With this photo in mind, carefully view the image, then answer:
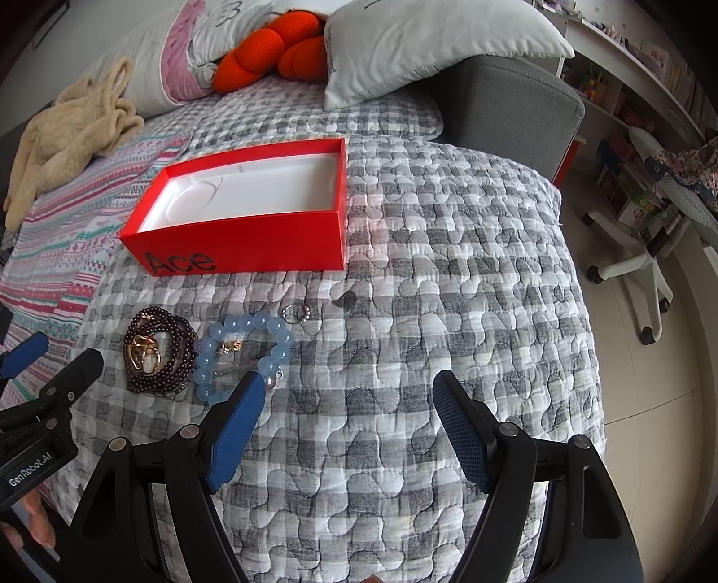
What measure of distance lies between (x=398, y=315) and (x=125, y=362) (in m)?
0.21

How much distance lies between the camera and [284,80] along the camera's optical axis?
1.725 feet

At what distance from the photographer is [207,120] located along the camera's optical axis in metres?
0.41

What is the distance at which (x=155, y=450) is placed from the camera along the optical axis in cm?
6.1

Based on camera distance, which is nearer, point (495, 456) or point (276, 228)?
point (495, 456)

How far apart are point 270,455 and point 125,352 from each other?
0.14 metres

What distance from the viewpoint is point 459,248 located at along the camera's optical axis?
209 millimetres

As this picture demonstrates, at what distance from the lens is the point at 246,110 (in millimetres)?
419

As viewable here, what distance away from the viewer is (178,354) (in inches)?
6.72

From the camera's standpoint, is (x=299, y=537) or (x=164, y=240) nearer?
(x=299, y=537)

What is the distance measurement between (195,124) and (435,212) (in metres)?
0.50

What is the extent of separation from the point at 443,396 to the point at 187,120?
0.83 meters

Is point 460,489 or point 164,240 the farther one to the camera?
point 164,240

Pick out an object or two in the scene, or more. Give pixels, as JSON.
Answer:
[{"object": "small silver ring", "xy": [296, 312]}]

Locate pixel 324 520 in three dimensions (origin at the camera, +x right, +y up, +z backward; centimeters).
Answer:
(-1.5, -12.3, -11.9)

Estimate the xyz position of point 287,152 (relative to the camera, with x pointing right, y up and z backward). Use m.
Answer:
(-0.054, 0.128, -0.205)

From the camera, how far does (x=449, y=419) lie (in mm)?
93

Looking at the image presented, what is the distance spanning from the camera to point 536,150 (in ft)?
0.96
